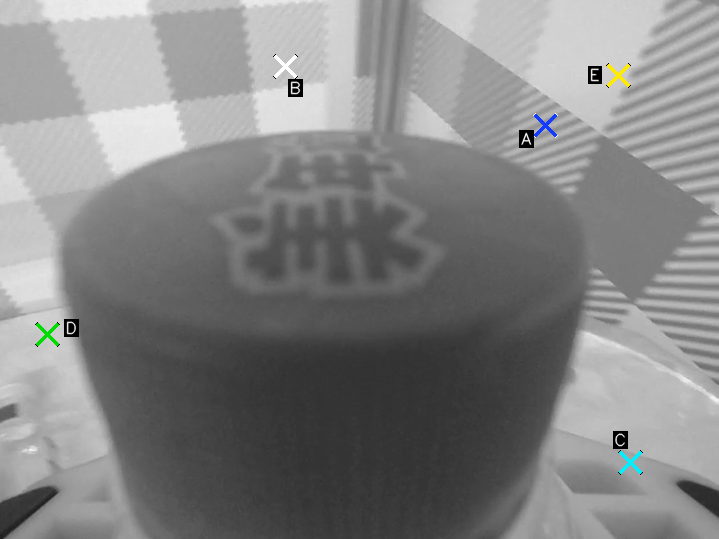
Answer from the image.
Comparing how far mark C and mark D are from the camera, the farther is mark D.
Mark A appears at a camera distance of 353 millimeters.
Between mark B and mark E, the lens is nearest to mark E.
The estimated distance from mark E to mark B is 345 millimeters.
